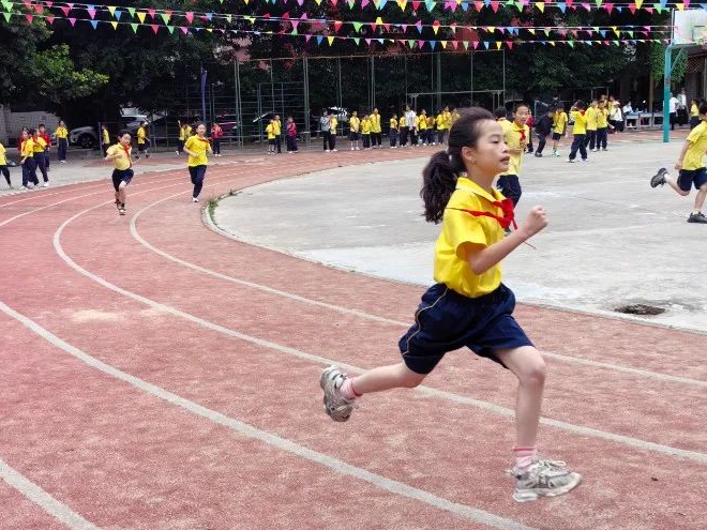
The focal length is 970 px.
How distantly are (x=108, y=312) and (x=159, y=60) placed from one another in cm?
2910

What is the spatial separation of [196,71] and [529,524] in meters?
36.1

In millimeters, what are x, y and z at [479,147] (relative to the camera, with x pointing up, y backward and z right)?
(515, -4278, 550)

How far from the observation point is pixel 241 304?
29.9ft

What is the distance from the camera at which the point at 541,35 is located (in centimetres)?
3861

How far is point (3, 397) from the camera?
251 inches

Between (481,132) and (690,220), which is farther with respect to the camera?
(690,220)

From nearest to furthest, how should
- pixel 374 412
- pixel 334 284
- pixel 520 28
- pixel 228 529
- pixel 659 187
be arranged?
pixel 228 529 < pixel 374 412 < pixel 334 284 < pixel 659 187 < pixel 520 28

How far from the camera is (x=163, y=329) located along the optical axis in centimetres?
817

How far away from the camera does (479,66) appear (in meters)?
40.5

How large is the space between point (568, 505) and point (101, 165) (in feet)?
99.9

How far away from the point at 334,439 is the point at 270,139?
109 ft

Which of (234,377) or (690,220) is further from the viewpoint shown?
(690,220)

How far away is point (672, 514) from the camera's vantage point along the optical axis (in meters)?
4.28

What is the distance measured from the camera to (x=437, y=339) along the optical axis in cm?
440

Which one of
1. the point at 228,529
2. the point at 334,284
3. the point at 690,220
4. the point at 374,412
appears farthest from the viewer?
the point at 690,220

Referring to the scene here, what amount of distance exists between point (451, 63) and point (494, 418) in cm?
3633

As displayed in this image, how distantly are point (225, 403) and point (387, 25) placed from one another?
91.9 feet

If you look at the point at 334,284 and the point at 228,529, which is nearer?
the point at 228,529

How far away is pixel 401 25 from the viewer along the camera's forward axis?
33.5 metres

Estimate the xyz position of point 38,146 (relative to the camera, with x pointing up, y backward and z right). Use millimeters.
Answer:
(3054, -24667, -8105)

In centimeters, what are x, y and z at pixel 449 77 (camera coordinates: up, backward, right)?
(783, -4092, 400)

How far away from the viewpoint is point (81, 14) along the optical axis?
1390 inches
